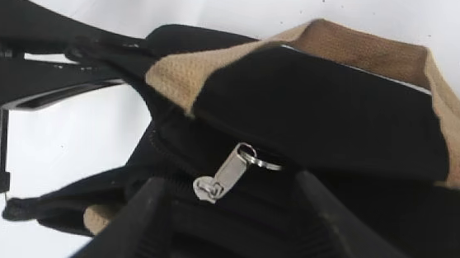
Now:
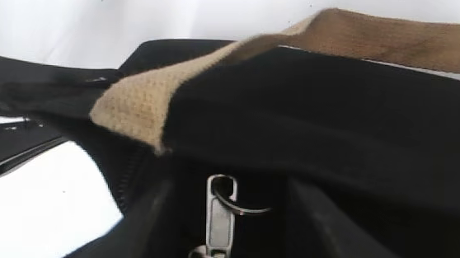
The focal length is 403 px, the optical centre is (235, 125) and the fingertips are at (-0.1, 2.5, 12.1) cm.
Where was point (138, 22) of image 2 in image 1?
[153, 5]
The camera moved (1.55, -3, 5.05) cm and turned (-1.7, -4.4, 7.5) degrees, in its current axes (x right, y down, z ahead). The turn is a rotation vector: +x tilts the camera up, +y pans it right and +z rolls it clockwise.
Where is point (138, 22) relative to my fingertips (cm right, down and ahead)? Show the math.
Match in image 1: (153, 5)
Lens distortion: small
Without the rotation = (153, 5) rotated by (1.7, 4.4, -7.5) degrees = (169, 3)
Parallax in x = 169 - 138 = 31 px
Pixels from centre = 169 - 235 = -66 px
Depth = (focal length × move right - pixels from centre × move ahead) / parallax = (403 × 1.55 - (-66) × 5.05) / 31 = (624.65 - (-333.3)) / 31 = 957.95 / 31 = 30.9 cm
Right of the camera ≈ -7.3 cm
Down from the camera ≈ -7.8 cm
From the fingertips = (right, down, depth) - fingertips = (-7.3, -7.8, 30.9) - (-0.1, 2.5, 12.1) = (-7.2, -10.3, 18.8) cm
Between the fingers? no
